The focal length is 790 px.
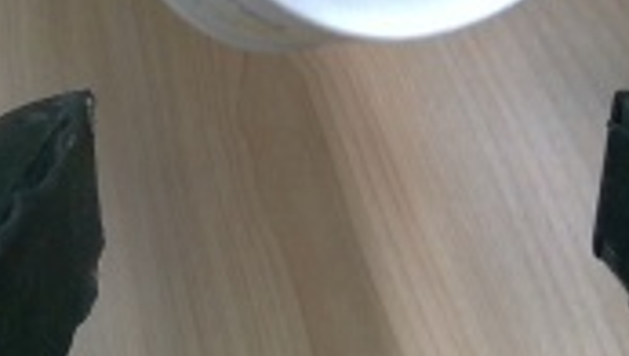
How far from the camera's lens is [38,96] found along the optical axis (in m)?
0.251

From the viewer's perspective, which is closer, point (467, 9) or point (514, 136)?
point (467, 9)

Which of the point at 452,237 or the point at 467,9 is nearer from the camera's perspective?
the point at 467,9

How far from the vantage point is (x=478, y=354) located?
20.0 centimetres

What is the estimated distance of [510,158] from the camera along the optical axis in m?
0.221

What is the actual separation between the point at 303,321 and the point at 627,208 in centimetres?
12.7

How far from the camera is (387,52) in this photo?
0.789 feet

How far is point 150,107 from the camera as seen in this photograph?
0.799ft

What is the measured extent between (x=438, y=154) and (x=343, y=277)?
4.4 centimetres

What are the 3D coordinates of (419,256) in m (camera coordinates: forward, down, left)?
(0.212, 0.020, -0.028)

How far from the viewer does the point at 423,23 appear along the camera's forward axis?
11.7cm

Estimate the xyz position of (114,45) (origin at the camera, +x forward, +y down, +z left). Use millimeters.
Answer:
(256, -44, 66)

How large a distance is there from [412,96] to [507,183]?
0.124ft

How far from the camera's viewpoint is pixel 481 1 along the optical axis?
0.119m

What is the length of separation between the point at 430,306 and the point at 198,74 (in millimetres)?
101

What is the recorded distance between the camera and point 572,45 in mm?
233

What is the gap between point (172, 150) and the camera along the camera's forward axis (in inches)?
9.30

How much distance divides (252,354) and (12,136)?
134 millimetres

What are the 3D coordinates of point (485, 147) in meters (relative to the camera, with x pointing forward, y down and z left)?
(0.223, -0.009, -0.048)

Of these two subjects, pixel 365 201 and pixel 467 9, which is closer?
pixel 467 9
